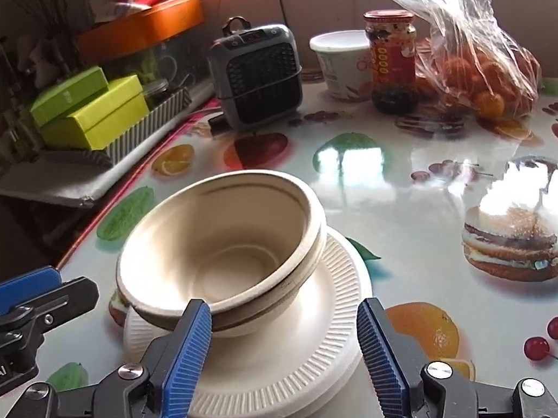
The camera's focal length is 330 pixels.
The real-world width of the beige paper bowl is close to 11.8 centimetres.
As far as I can tell, the red-labelled jar is 33.7 centimetres from the camera.
From the camera's viewpoint, the farther of the beige paper bowl and the ribbed white plate is the beige paper bowl.
